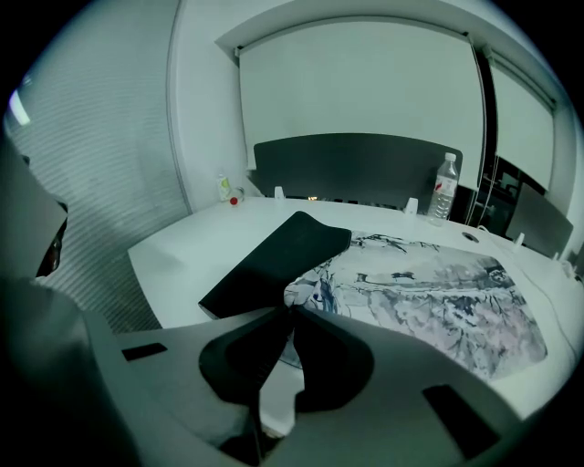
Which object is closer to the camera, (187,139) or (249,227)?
(249,227)

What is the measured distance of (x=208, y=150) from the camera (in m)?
0.580

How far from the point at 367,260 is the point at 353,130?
58.7 cm

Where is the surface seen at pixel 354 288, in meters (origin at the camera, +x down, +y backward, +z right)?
(0.075, -0.182, 0.091)

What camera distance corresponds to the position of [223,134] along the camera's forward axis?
0.619m

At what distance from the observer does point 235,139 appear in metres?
0.699

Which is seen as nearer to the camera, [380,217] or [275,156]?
[380,217]

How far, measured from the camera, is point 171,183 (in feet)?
1.584

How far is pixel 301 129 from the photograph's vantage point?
1.897 feet

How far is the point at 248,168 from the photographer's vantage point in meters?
0.808

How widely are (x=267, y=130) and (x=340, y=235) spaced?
70.9cm

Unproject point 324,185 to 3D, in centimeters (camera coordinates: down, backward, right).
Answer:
(-19.6, -50.5, 12.9)

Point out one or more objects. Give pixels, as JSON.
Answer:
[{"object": "mat", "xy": [428, 302]}]

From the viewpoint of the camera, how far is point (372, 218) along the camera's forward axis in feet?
1.242

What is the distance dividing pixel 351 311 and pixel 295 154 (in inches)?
21.16

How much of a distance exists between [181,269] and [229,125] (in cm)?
82.1

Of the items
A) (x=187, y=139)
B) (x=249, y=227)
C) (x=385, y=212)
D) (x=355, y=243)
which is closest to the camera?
(x=355, y=243)

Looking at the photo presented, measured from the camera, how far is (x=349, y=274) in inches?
8.10
